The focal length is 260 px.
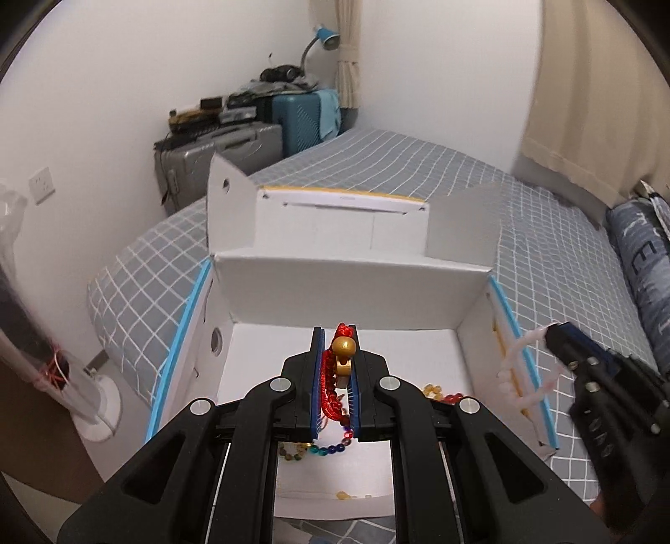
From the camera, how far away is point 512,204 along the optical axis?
788 millimetres

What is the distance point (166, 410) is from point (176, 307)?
23.0 cm

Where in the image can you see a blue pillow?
[641,259]

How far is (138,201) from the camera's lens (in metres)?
0.705

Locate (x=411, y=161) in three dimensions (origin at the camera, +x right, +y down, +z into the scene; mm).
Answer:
(314, -455, 929)

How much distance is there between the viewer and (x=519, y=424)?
179 millimetres

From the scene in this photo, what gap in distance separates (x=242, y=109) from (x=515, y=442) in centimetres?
103.6

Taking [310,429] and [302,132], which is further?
[302,132]

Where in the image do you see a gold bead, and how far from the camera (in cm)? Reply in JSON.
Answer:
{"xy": [344, 347], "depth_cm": 9.2}

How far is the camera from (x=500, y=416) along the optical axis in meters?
0.214

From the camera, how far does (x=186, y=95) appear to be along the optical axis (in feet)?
2.135

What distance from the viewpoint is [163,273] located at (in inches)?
15.09

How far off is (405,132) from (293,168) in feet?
2.231

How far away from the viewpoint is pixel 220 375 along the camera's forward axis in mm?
271

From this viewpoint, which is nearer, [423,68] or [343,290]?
[343,290]

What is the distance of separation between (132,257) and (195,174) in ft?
1.164

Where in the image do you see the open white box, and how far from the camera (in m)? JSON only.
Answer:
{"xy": [352, 268], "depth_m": 0.271}

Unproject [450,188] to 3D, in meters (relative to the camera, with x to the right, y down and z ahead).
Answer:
(0.419, -0.307, 0.817)

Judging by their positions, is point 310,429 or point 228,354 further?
point 228,354

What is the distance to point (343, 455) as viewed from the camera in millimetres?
224
